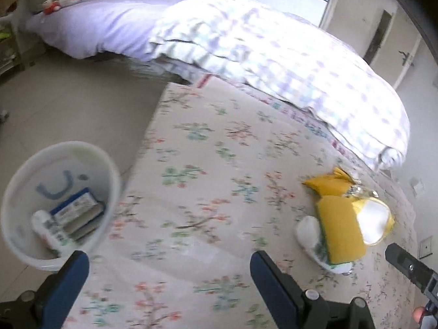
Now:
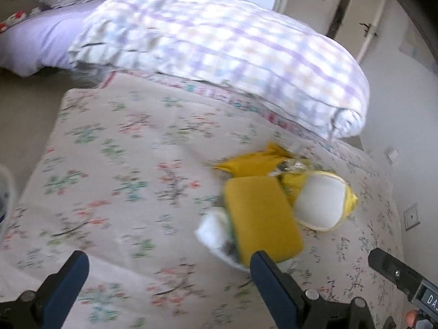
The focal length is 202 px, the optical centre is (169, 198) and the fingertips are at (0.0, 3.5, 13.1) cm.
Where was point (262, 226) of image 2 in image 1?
[343, 236]
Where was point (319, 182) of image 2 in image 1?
[372, 206]
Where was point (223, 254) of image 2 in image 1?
[314, 254]
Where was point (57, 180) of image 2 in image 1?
[175, 172]
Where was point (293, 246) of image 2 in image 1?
[357, 254]
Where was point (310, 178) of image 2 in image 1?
[366, 202]
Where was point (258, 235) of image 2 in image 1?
[341, 243]
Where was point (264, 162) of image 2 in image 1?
[338, 185]
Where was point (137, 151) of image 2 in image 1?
[246, 158]
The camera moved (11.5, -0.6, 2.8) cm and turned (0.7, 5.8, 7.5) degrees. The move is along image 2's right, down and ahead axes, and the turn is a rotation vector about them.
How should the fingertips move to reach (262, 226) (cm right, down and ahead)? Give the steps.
Match in image 1: (343, 236)
Lens distortion: too large to triangulate
Estimated depth ≈ 16.4 cm
Right of the camera ≈ 8.2 cm
Down from the camera ≈ 2.5 cm
Offset = (right, down, depth) - fingertips = (8.2, 2.5, 16.4) - (0.0, 3.5, 13.1) = (8.2, -1.0, 3.3) cm
Between the fingers? no
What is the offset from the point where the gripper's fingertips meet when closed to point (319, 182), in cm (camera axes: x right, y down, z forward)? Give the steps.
Match in image 1: (372, 206)
Lens distortion: too large to triangulate
Estimated depth ≈ 18.7 cm
Right of the camera ≈ 17.6 cm
Down from the camera ≈ -1.9 cm
Offset = (right, down, depth) - fingertips = (17.6, -1.9, 18.7) - (0.0, 3.5, 13.1) = (17.6, -5.4, 5.6) cm
Between the fingers? no
